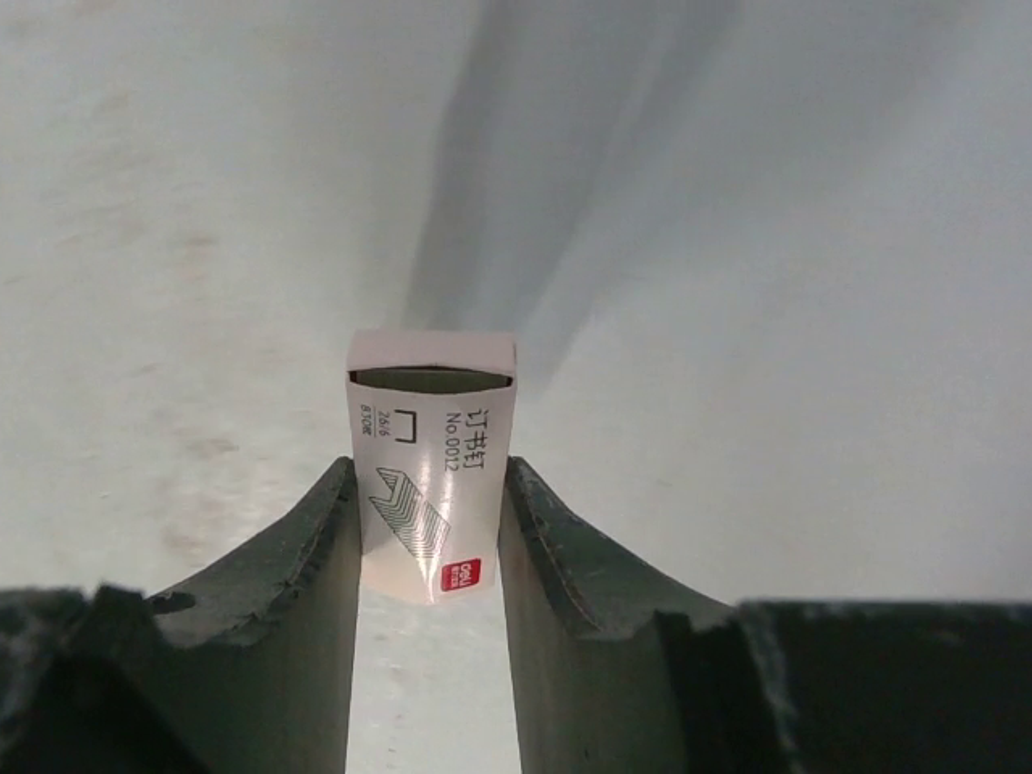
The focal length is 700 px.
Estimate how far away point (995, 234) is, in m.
0.147
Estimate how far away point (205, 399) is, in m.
0.176
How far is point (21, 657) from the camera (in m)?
0.033
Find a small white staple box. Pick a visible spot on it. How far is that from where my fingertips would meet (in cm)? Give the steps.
Where the fingertips would meet: at (429, 471), depth ≈ 14.9 cm
Small white staple box: at (434, 468), depth ≈ 12.7 cm
Ahead = object depth − fingertip depth = 12.7 − 14.9 = -2.2 cm
Right of the fingertips ≈ 0.1 cm
Down from the fingertips ≈ -0.3 cm
Total distance = √(ahead² + right² + down²) = √((-2.2)² + 0.1² + (-0.3)²) = 2.2 cm
